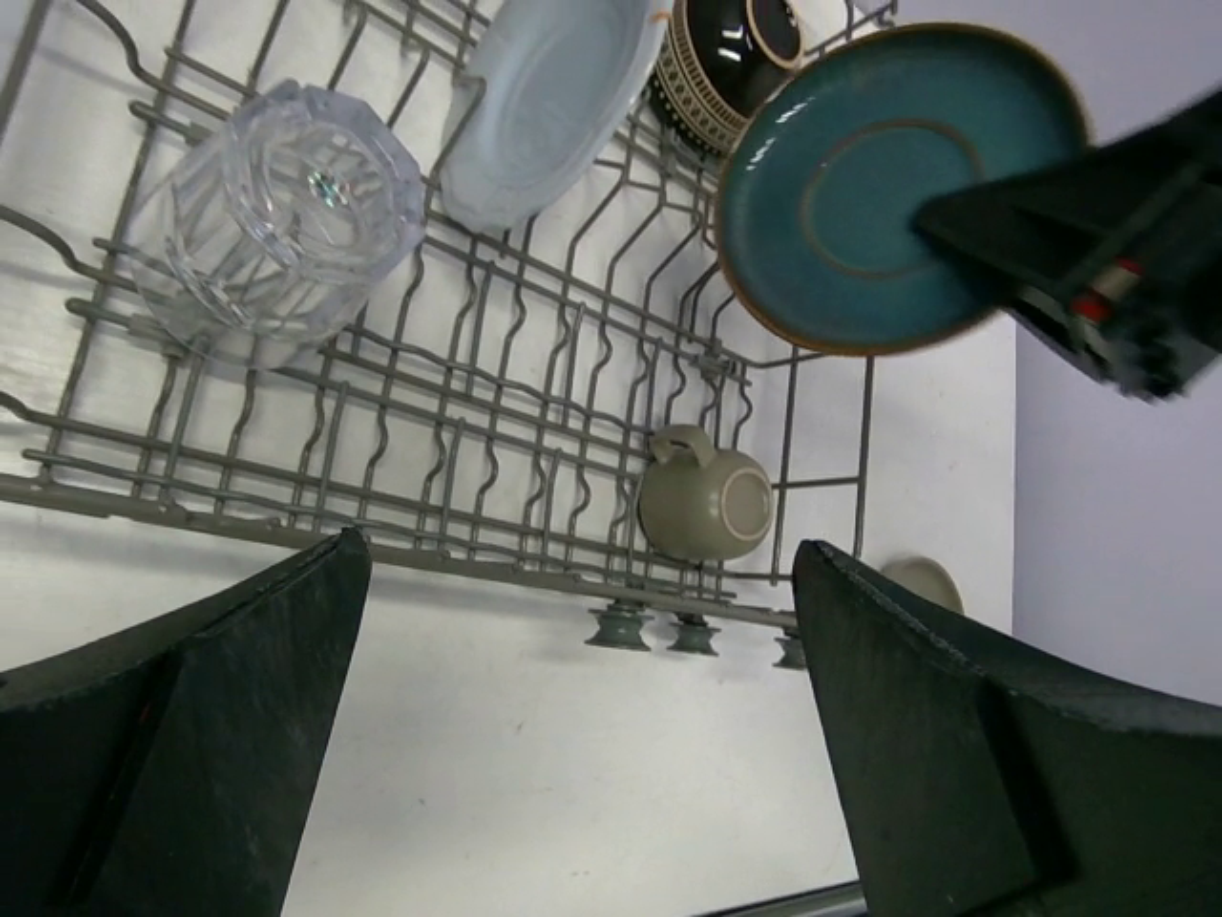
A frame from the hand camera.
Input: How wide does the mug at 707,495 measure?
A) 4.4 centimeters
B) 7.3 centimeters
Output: B
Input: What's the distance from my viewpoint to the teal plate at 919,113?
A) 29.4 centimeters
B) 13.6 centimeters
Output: A
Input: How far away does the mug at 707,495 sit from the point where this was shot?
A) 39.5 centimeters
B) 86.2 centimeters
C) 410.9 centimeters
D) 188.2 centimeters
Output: A
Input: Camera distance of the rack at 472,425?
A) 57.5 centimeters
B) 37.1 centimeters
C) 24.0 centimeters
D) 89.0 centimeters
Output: B
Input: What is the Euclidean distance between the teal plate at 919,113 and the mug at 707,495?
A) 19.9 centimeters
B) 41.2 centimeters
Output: A
